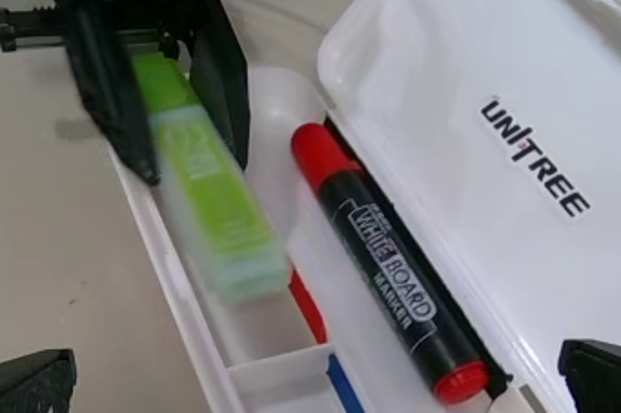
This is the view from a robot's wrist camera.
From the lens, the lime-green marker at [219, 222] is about 22.8 centimetres away.
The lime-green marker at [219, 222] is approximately 2.8 centimetres in width.
